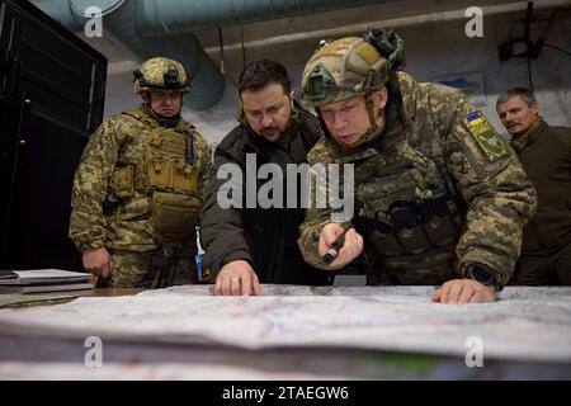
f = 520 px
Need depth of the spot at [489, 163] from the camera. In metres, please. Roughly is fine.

1.4 metres

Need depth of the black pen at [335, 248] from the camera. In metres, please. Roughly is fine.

1.4 metres

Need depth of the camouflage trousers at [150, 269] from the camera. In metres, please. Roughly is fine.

2.3 metres

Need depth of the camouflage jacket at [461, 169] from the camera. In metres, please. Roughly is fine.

1.5 metres

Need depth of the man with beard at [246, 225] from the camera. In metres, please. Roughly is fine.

2.0 metres

